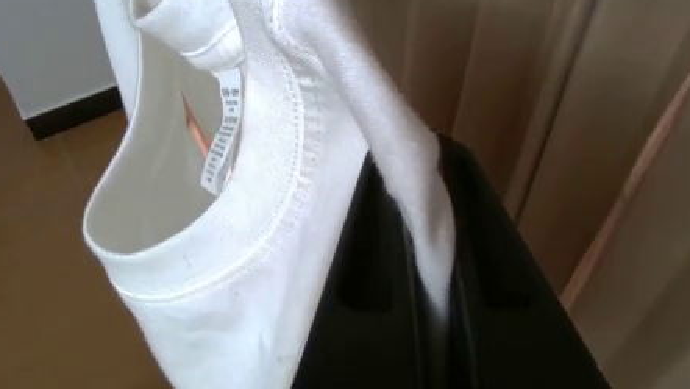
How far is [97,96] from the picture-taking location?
1.773 metres

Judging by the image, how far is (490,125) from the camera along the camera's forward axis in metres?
1.084

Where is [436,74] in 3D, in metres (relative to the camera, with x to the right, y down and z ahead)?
(0.213, -0.276, 1.140)

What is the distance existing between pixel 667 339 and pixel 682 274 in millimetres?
163

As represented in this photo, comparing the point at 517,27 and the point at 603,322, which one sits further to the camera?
the point at 603,322

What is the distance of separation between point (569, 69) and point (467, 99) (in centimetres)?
29.0

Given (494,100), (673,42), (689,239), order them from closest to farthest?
(673,42) → (689,239) → (494,100)

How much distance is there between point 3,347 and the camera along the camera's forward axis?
49.37 inches

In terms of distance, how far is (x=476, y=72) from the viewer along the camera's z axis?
3.332 ft

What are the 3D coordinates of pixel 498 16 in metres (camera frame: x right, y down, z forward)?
(0.287, -0.329, 0.902)

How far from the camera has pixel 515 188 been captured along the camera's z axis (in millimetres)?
1040

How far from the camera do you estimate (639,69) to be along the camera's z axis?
2.430ft

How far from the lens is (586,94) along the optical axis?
80.8 centimetres

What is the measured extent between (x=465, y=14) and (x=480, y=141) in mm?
279

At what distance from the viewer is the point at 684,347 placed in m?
0.913

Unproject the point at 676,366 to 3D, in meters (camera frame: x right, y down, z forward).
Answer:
(0.649, 0.336, 0.945)

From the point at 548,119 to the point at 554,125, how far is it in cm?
1.8

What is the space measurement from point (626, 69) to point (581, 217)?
36.5 centimetres

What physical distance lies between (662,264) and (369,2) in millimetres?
864

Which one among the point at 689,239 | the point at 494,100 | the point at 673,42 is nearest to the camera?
the point at 673,42

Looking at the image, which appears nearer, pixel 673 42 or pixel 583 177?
pixel 673 42

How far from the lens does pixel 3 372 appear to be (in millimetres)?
1217
